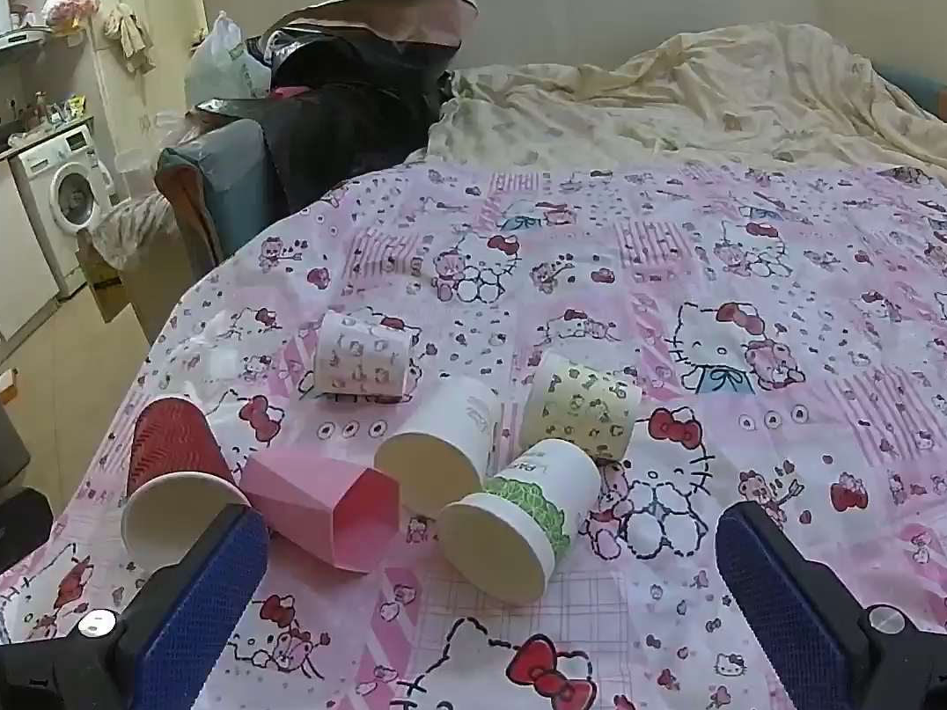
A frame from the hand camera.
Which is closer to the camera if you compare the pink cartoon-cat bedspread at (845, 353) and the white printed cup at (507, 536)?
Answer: The white printed cup.
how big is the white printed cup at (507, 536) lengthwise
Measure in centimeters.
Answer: Around 9.7 cm, longest side.
